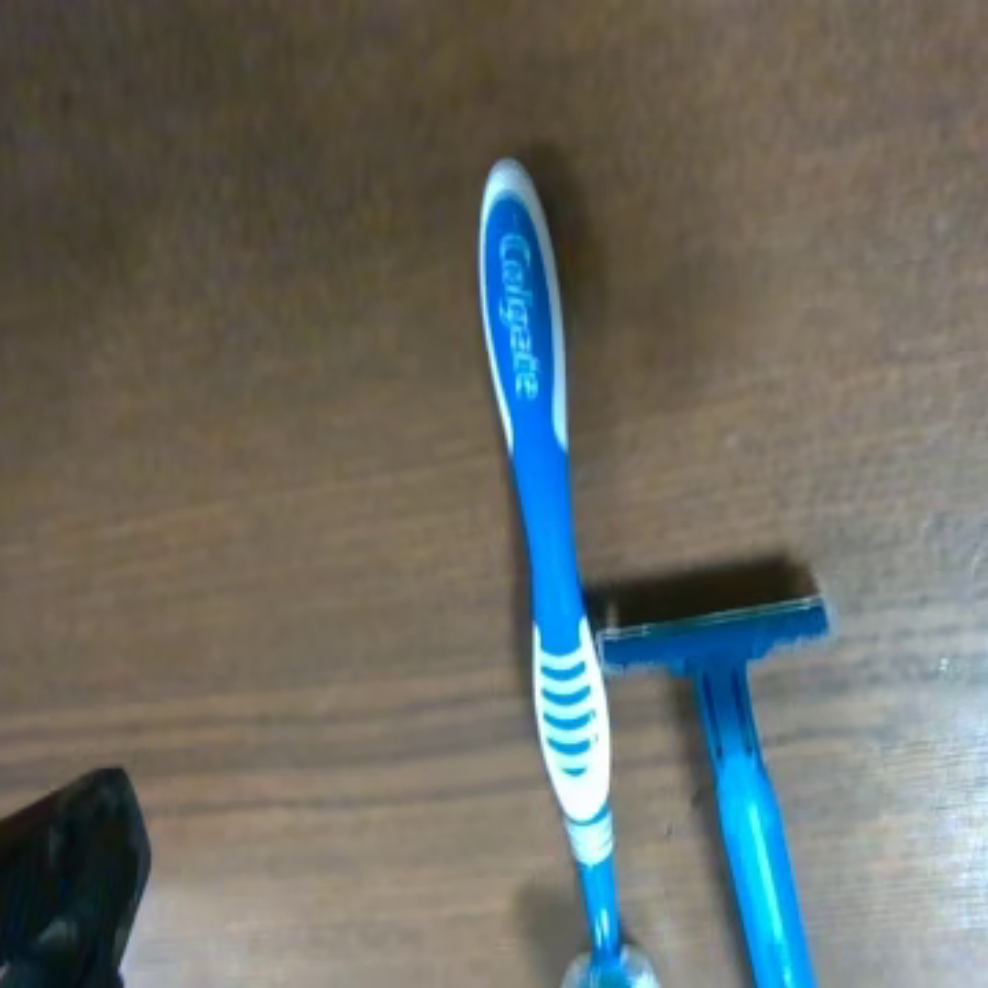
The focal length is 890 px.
The blue toothbrush at 517,275 sits 9 cm from the gripper's fingertips.
